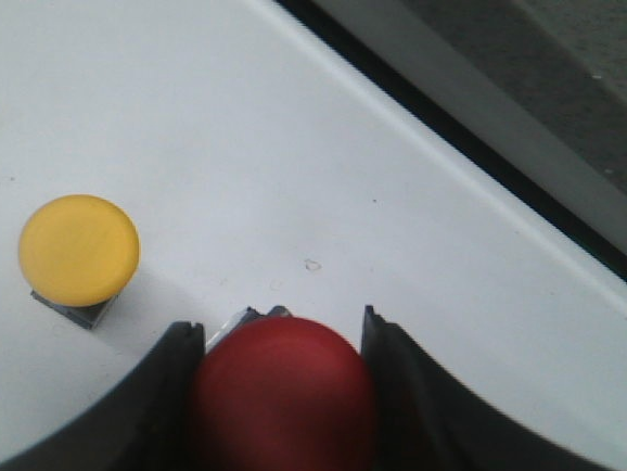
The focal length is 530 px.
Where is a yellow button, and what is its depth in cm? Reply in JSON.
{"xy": [78, 243], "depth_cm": 17.9}
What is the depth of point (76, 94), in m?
0.265
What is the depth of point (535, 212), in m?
0.337
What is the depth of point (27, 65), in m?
0.261
